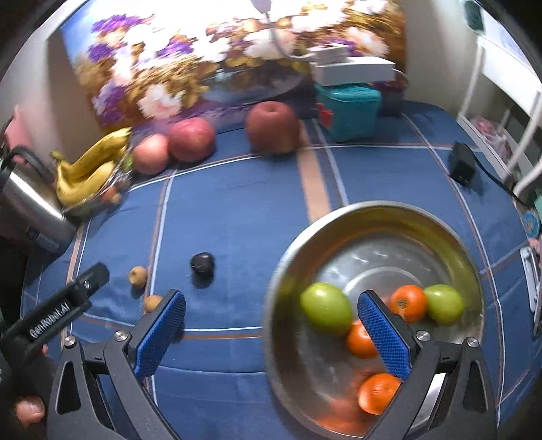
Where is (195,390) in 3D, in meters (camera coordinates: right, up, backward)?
(-0.077, -0.162, -0.158)

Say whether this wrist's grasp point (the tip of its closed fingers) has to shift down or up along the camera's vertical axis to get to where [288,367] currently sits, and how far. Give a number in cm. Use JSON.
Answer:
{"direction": "down", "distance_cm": 7.7}

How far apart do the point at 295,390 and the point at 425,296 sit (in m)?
0.14

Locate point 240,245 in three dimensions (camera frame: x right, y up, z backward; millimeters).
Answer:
(-33, -14, -227)

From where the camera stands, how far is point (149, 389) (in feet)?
0.52

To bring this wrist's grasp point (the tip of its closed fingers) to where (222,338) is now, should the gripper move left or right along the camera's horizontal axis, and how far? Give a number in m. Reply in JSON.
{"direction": "left", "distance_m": 0.048}

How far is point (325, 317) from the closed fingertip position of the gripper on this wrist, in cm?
5.6

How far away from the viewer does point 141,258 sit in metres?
0.24

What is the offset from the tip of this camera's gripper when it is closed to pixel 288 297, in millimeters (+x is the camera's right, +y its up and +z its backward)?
(15, -20, -48)

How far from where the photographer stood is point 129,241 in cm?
25.5

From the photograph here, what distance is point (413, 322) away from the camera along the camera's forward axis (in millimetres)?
140

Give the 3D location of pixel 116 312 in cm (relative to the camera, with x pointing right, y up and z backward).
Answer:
(-20.5, -10.7, -20.7)

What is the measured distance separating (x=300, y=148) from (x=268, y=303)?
0.22 m

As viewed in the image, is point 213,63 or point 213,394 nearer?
point 213,394

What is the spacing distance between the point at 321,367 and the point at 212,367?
10.6 cm

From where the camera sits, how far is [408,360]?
0.05 meters

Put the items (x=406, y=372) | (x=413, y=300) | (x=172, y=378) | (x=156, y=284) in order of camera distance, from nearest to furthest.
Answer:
1. (x=406, y=372)
2. (x=413, y=300)
3. (x=172, y=378)
4. (x=156, y=284)

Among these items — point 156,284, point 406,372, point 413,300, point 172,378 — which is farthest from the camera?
point 156,284

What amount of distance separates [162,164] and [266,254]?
235 mm

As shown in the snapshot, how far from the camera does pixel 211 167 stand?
0.29m

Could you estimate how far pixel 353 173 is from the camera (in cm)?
25.1

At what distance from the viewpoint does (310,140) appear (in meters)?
0.29

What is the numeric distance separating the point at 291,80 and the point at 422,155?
0.804 ft

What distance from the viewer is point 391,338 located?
0.229 ft

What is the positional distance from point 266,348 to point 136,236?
0.24m

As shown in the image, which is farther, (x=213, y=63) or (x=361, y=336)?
(x=213, y=63)

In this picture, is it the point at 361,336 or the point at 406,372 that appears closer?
the point at 406,372
